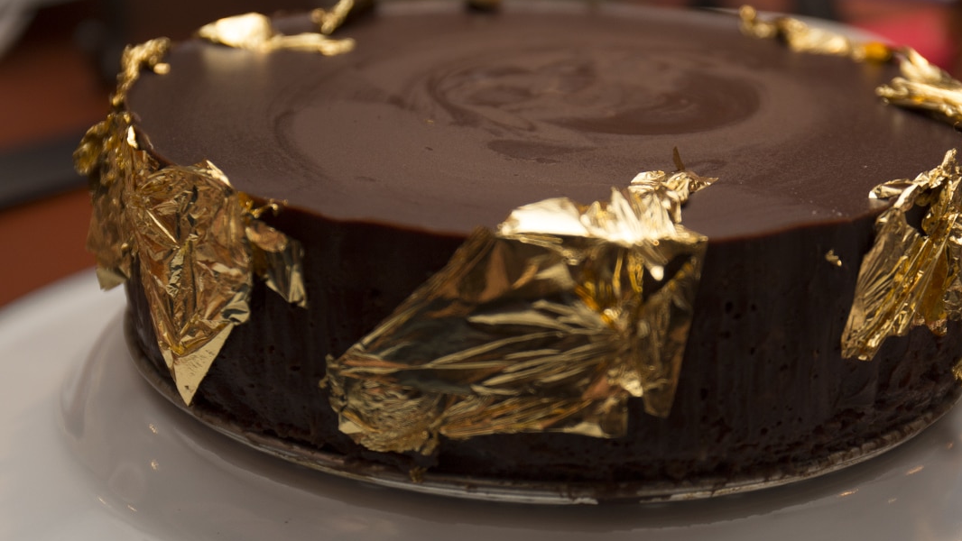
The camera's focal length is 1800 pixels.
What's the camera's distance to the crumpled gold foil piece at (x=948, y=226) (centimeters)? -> 40.4 centimetres
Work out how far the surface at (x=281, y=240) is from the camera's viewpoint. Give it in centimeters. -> 38.7 centimetres
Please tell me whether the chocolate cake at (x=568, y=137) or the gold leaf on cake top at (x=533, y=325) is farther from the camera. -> the chocolate cake
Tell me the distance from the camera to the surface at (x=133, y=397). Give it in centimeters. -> 44.6 centimetres
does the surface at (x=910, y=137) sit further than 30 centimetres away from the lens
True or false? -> true
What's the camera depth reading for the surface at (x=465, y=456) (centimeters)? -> 39.9 centimetres
